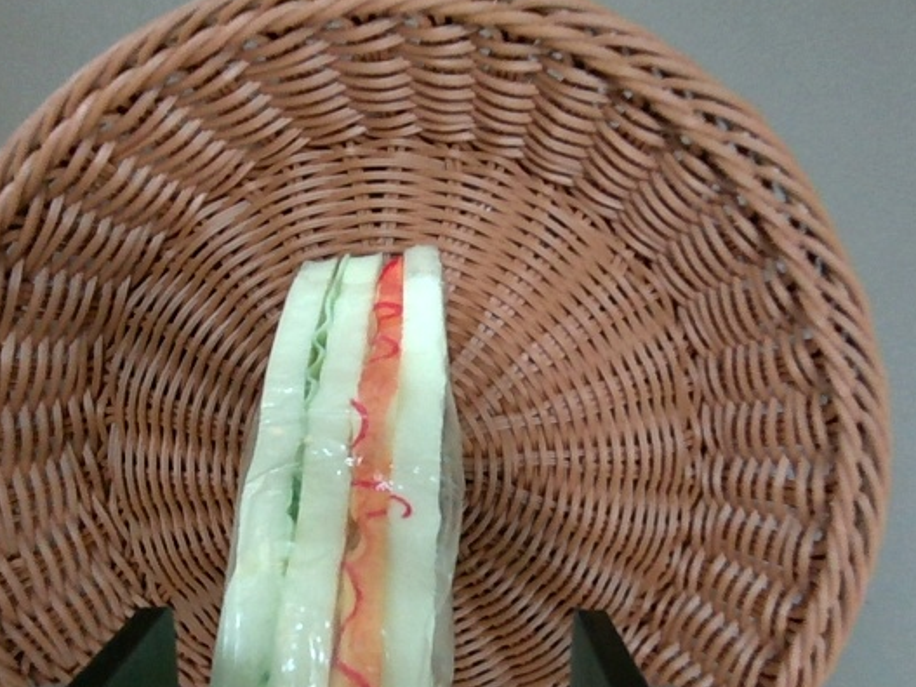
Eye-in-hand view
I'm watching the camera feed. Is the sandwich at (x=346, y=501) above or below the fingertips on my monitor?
In the image, the sandwich at (x=346, y=501) is above the fingertips.
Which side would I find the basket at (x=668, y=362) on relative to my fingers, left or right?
Relative to my fingers, the basket at (x=668, y=362) is on my right.
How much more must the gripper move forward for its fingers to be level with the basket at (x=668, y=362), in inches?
Looking down the gripper's axis, the fingertips are behind the basket at (x=668, y=362) by 3.1 inches.
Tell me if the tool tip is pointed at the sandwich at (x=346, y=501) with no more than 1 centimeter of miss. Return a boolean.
False
